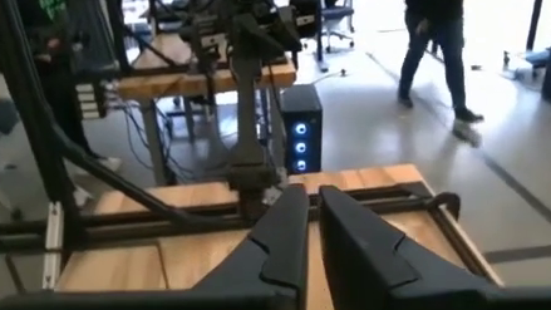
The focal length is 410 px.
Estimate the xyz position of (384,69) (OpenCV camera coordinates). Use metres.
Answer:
(1.190, -0.931, 4.388)

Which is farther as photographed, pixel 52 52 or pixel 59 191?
pixel 52 52

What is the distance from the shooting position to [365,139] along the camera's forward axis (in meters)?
3.031

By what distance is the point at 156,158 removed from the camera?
1.912 meters

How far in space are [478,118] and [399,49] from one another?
1929mm

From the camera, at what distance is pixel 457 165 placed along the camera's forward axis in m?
2.658

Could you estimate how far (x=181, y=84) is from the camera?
1.716 m

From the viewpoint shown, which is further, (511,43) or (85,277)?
(511,43)

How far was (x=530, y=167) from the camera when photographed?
257.1 centimetres

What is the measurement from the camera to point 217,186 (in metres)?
0.990

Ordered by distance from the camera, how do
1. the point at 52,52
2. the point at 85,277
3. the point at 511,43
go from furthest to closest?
the point at 511,43 > the point at 52,52 > the point at 85,277

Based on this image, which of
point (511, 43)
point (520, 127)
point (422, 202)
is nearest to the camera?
point (422, 202)

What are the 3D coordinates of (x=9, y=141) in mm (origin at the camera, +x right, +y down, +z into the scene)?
(-1698, -90, 2625)

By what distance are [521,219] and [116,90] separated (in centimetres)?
213.7

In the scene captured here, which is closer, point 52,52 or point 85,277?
point 85,277

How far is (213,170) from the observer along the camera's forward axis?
2.660 metres

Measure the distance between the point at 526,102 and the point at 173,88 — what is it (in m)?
3.117

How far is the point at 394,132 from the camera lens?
3.102m

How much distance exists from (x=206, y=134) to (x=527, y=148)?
228.3cm

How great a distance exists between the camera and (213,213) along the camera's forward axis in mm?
884

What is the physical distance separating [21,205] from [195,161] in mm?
1035

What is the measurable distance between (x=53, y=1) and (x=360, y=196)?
171.0 centimetres

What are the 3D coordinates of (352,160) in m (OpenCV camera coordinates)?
(0.523, 0.032, 2.792)
